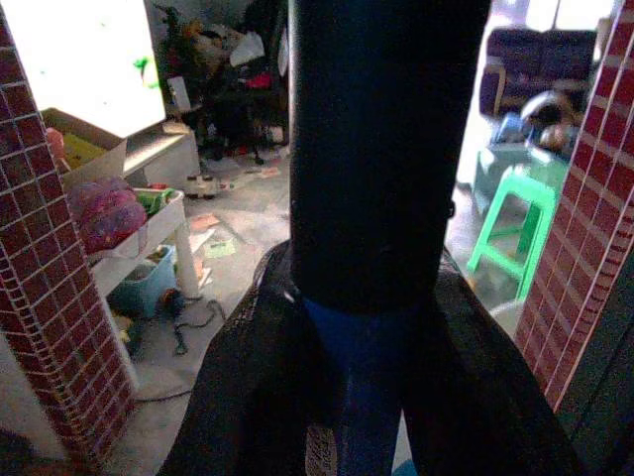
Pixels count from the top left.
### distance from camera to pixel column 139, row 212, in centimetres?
105.5 centimetres

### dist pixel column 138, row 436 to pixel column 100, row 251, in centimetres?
46.0 centimetres

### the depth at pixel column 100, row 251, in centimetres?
95.4 centimetres

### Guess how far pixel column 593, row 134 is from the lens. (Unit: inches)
22.3 inches

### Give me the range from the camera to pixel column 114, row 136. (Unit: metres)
1.188 metres

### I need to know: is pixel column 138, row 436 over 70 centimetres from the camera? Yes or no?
yes

